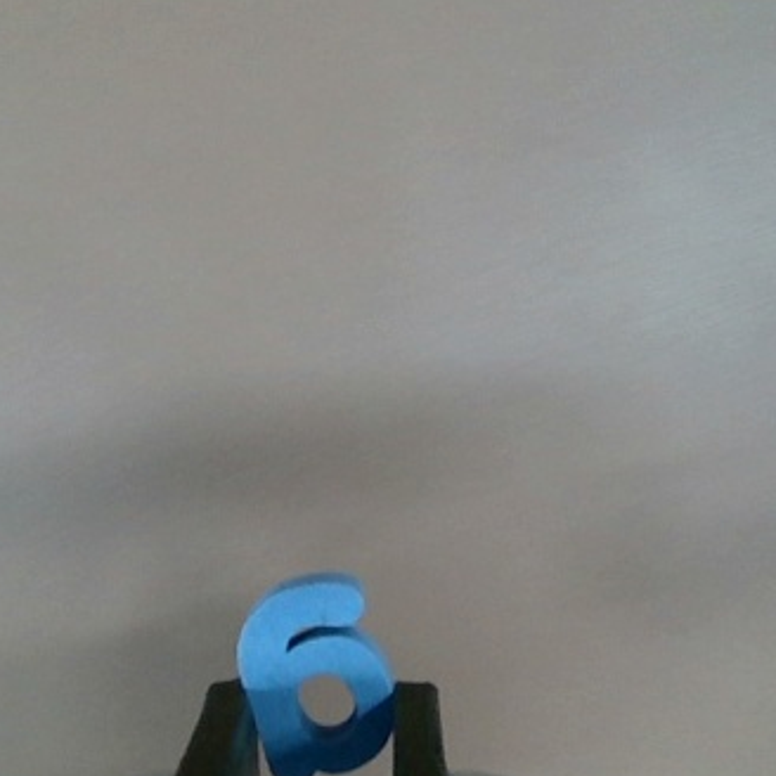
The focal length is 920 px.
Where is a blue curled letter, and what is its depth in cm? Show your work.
Location: (301, 632)
Endpoints: (284, 582), (347, 771)
Apparent span = sqrt((347 - 284)**2 + (771 - 582)**2) = 199 px
Physical span ~ 3.2 cm
Distance = focal length * physical span / apparent span = 920 * 3.2 / 199 = 14.8 cm
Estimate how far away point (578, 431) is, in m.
0.247
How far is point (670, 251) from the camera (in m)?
0.243
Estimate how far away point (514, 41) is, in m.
0.245
